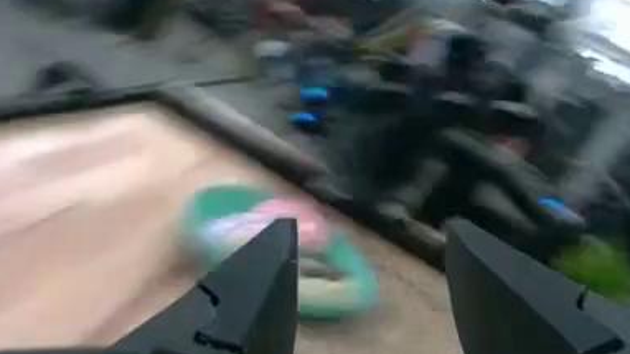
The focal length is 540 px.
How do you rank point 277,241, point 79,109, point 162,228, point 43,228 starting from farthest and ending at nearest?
point 79,109 → point 162,228 → point 43,228 → point 277,241

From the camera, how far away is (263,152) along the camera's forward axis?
80.8 cm

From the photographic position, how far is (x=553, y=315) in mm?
69

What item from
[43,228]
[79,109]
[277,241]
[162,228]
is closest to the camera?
[277,241]

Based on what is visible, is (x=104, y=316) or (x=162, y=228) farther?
(x=162, y=228)

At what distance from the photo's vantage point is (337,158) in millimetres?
793

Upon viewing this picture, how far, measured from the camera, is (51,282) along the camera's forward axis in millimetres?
392

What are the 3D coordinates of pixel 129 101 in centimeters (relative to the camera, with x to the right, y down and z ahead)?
(-26.9, -11.1, 78.0)

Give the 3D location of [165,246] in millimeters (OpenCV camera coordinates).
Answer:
(-137, 63, 497)

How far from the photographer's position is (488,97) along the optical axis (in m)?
0.61

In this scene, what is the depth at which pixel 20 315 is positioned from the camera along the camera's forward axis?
354 mm

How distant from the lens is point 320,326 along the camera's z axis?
0.48 meters

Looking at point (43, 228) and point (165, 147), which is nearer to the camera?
point (43, 228)

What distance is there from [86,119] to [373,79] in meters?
0.36

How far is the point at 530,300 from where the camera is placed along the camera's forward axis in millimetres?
73

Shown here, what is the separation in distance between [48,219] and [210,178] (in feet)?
0.78

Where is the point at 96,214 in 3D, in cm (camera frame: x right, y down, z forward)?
(-19.9, 3.4, 49.3)

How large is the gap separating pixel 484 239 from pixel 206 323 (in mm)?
54

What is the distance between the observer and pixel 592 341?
62 mm

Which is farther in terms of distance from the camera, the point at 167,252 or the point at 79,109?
the point at 79,109

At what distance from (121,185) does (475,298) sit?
523mm

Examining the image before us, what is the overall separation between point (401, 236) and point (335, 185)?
119mm

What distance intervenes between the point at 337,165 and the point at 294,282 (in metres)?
0.70
